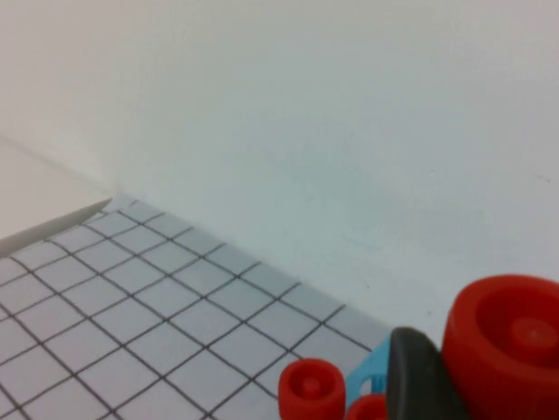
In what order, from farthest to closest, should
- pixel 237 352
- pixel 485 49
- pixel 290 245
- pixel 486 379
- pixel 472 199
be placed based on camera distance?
1. pixel 290 245
2. pixel 237 352
3. pixel 472 199
4. pixel 485 49
5. pixel 486 379

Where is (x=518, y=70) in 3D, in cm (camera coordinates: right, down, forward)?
(12.5, -7.3, 29.2)

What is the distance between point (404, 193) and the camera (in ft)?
1.195

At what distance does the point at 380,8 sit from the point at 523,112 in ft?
0.335

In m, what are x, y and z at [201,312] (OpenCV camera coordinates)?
(-0.062, 0.081, 0.431)

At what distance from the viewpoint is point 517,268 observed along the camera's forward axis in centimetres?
33.1

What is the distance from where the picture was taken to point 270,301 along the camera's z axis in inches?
17.38

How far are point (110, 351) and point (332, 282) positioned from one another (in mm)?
175

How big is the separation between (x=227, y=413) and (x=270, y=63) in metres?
0.242

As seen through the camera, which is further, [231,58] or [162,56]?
[162,56]

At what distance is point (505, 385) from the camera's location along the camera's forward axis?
0.097 metres

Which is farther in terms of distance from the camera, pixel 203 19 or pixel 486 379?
pixel 203 19

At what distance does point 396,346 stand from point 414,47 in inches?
10.09

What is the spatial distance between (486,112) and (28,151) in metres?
0.601

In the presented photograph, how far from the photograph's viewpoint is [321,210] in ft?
1.373

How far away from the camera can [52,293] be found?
0.453 metres

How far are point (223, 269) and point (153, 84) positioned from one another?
17.9cm

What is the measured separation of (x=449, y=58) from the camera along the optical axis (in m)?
0.314

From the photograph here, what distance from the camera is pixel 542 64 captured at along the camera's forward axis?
0.283 m

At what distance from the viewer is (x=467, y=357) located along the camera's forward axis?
3.92 inches

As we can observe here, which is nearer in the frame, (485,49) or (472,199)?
(485,49)

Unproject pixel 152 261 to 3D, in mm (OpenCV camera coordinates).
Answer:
(-115, 47, 493)

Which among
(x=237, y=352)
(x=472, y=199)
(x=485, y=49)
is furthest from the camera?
(x=237, y=352)
